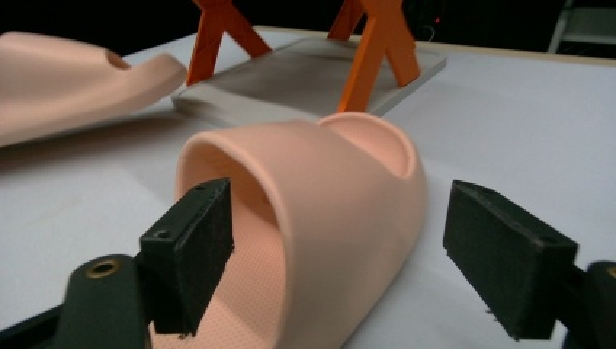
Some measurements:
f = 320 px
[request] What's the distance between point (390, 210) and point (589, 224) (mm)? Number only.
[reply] 123
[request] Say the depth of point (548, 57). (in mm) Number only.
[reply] 420
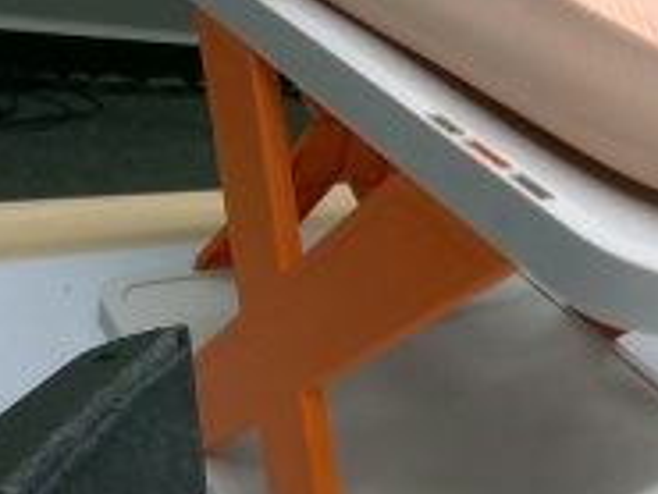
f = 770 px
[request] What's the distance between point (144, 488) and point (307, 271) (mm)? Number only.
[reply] 123
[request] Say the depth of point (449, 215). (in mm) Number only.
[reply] 155
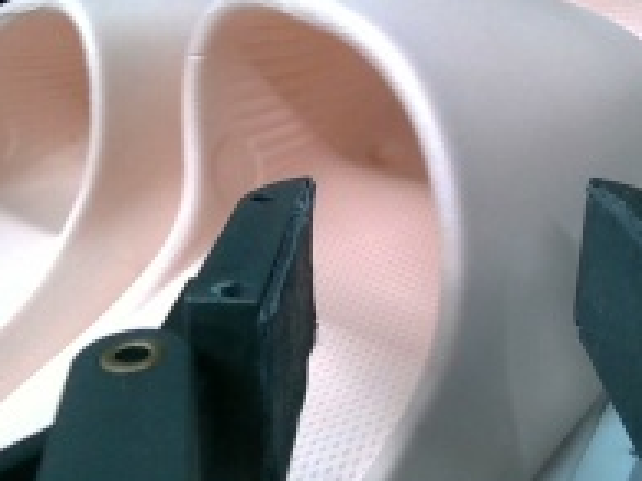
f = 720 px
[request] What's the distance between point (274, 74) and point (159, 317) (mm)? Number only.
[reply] 63
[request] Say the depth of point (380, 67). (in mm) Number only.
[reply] 117
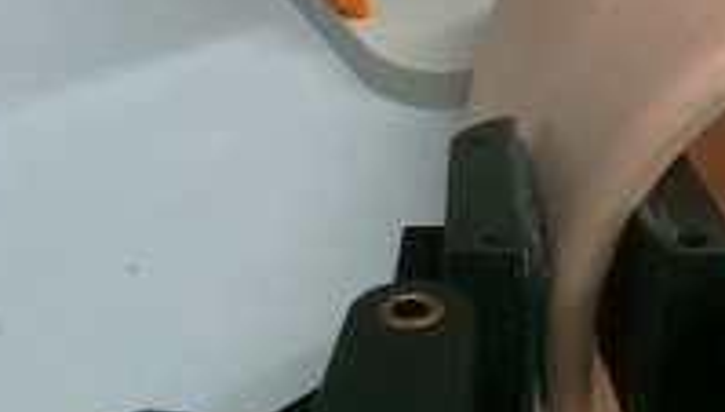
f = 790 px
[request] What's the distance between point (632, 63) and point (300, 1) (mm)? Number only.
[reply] 148
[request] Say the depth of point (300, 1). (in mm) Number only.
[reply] 216
